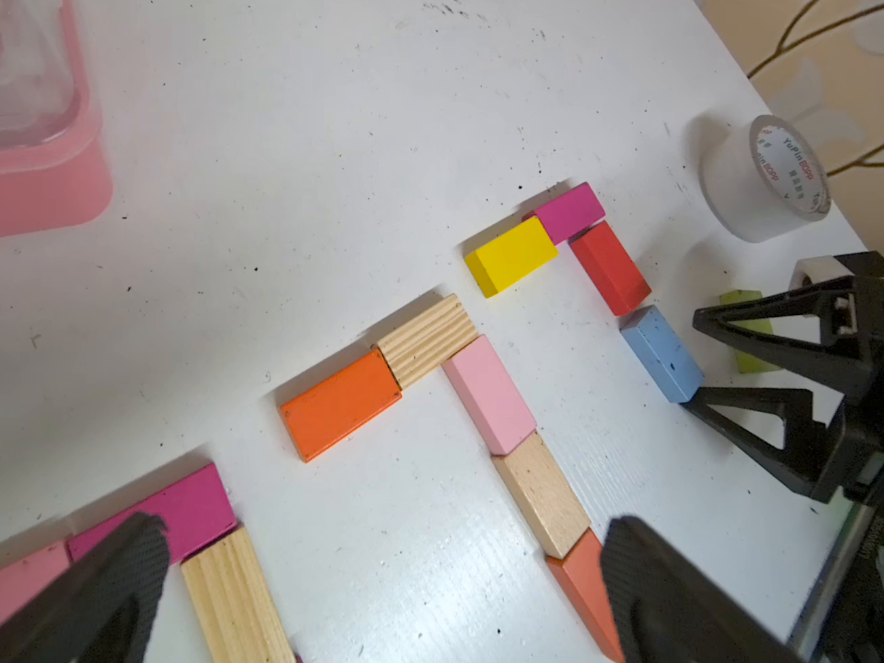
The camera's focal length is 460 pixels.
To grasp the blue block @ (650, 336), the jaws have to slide right.
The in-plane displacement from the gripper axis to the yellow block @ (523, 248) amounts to 90 mm right and 31 mm down.
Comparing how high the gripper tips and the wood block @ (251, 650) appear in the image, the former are higher.
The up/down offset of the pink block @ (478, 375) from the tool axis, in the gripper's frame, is 78 mm down.
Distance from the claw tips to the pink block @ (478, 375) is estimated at 178 mm.
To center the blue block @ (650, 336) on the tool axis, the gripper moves 186 mm right and 91 mm down.
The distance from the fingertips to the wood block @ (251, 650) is 149 mm.
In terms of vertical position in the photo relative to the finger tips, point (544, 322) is further up.
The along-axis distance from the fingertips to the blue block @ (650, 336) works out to 209 mm.
